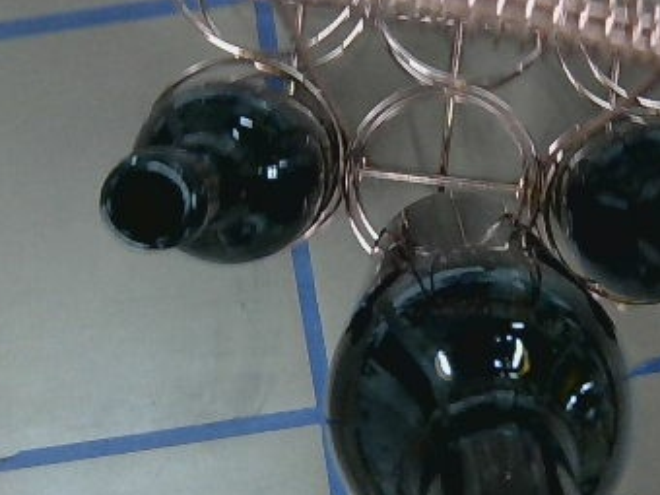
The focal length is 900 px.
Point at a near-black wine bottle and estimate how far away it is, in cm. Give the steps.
Location: (255, 165)
Endpoints: (146, 125), (305, 229)
Size in the image = sqrt((305 - 146)^2 + (229 - 125)^2) = 190 px
True size ≈ 6.9 cm
Depth = focal length * true size / size in the image = 900 * 6.9 / 190 = 32.7 cm
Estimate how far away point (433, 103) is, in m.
0.491
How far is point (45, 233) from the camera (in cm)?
49.1
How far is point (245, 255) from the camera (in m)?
0.336
